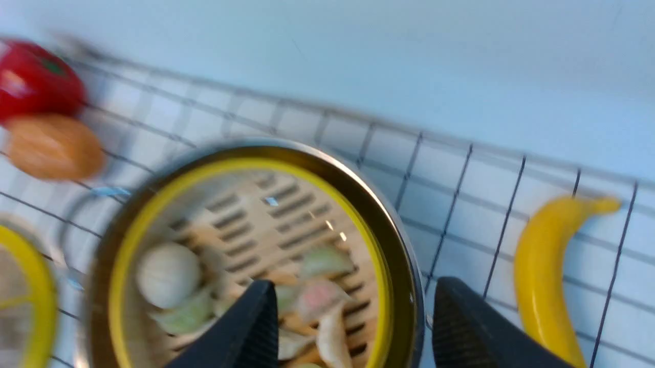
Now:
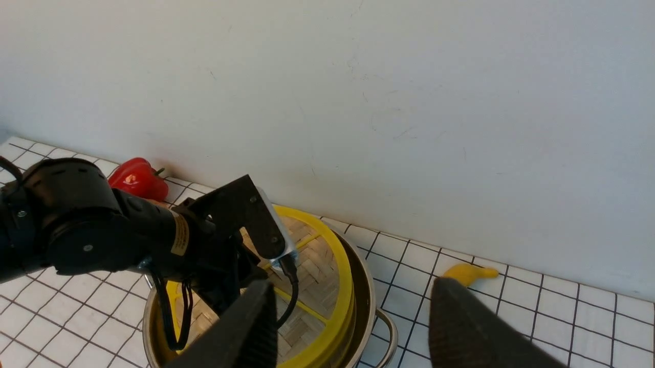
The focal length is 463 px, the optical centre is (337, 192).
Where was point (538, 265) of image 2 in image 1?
out of view
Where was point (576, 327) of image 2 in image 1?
out of view
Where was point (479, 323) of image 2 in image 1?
on the gripper
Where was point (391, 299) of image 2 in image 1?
[446, 260]
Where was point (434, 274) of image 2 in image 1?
[513, 212]
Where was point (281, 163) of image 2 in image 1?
[246, 44]
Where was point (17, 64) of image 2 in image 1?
out of view
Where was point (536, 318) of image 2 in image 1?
out of view
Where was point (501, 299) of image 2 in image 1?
[624, 253]
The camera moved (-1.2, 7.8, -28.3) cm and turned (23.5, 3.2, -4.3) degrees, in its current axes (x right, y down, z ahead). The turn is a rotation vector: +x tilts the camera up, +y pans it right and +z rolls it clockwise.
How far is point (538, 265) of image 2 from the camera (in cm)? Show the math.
Match in image 1: out of view, so can't triangulate
Depth by eye: about 65.5 cm
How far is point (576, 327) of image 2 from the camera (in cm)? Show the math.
Match in image 1: out of view, so can't triangulate
Depth by eye: about 60.2 cm
